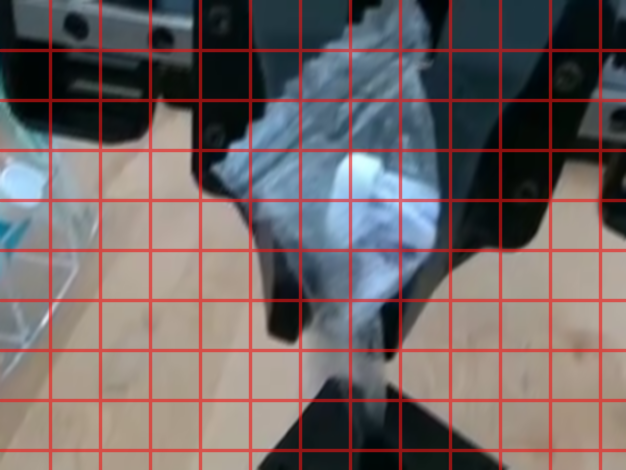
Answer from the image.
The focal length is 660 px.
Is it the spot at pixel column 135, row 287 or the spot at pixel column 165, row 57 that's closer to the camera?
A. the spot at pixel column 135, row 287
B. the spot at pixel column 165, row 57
B
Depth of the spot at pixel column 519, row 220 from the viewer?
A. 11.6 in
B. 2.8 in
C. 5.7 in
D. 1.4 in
C
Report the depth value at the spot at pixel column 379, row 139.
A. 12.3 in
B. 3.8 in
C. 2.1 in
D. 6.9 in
B
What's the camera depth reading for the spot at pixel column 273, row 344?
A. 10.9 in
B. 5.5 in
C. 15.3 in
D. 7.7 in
C
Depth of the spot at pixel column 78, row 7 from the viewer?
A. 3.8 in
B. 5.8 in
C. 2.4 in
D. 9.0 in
B
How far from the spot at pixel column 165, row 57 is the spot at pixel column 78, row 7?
0.9 in
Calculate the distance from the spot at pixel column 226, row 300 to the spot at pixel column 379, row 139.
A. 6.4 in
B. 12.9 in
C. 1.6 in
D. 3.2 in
B
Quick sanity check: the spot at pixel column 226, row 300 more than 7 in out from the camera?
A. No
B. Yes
B
